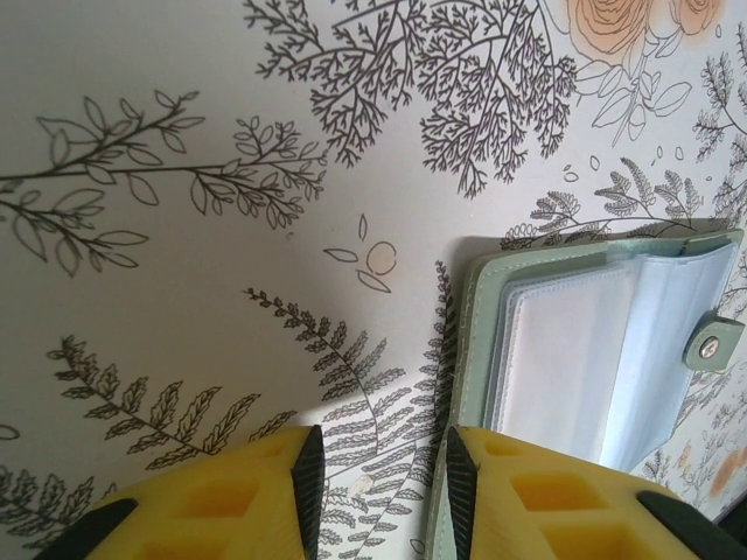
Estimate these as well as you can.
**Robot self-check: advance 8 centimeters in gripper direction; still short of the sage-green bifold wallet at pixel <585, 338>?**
No

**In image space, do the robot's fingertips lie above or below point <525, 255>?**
Below

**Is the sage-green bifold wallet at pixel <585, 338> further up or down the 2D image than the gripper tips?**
Up

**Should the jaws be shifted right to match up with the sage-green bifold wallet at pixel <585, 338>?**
Yes

